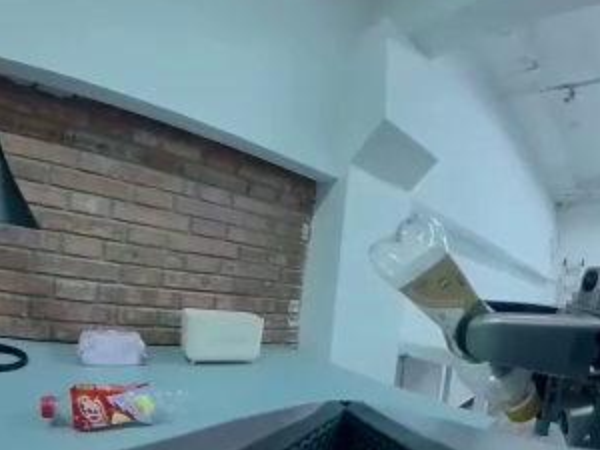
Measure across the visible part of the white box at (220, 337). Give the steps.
Physical size ≈ 20.2 cm
Edges: (183, 335), (261, 340)
Size in pixels = √((261 - 183)² + (340 - 335)²) = 78 px
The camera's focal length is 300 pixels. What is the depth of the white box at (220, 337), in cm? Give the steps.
Distance from the camera = focal length × physical size / size in pixels = 300 × 20.2 / 78 = 77.7 cm
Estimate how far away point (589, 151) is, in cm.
329.7
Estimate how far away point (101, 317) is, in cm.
68.6
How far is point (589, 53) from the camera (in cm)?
185.8
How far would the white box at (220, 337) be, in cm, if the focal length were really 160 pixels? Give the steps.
Distance from the camera = focal length × physical size / size in pixels = 160 × 20.2 / 78 = 41.4 cm
